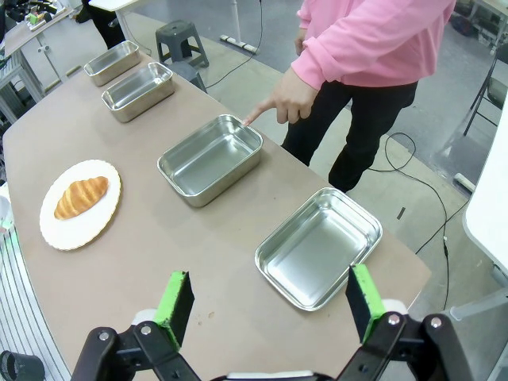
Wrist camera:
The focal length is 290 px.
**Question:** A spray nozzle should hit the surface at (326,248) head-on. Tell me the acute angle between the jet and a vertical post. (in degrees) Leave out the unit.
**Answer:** 1

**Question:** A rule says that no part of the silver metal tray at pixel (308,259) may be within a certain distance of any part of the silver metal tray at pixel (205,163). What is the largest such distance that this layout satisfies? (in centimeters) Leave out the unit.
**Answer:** 12.6

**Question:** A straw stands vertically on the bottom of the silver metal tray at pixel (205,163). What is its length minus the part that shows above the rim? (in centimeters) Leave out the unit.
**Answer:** 4.8

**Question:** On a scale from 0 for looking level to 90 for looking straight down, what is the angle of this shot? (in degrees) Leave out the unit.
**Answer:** 58

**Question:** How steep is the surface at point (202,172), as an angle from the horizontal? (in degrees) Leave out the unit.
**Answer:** 1

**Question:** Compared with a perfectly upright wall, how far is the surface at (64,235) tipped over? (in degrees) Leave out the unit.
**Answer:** 83

